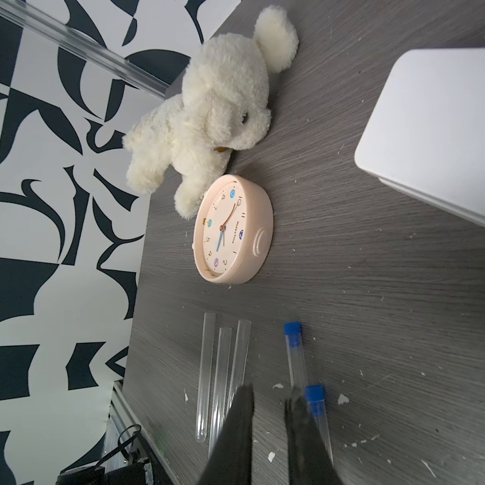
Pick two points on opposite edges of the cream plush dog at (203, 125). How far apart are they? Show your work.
Physical size: about 27.2 cm
Opposite edges: (146, 192), (291, 23)
Size in the image = sqrt((291 - 146)^2 + (192 - 23)^2) = 223 px
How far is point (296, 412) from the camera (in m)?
0.084
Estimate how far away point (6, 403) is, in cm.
53.4
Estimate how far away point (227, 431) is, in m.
0.074
